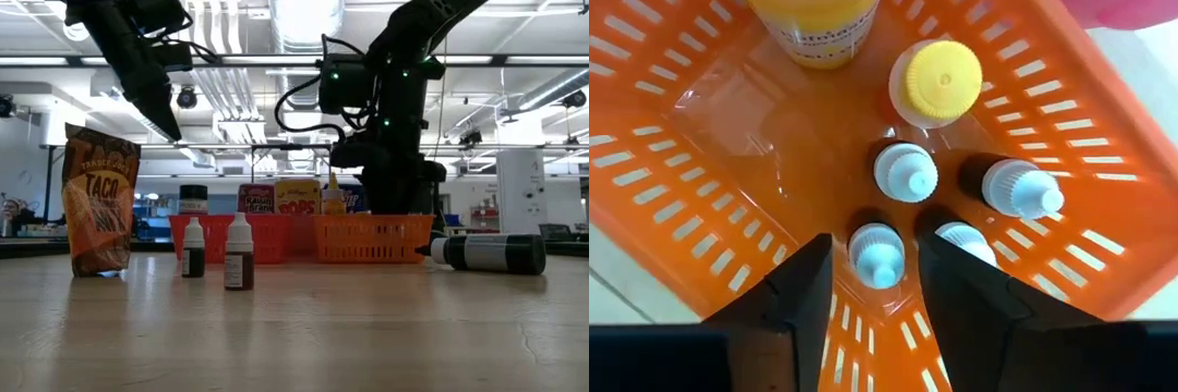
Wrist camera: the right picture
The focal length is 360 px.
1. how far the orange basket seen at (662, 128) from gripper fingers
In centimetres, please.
9.0
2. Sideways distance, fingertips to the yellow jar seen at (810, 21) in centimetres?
left 1.8
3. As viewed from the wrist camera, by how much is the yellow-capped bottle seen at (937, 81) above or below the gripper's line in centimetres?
up 5.1
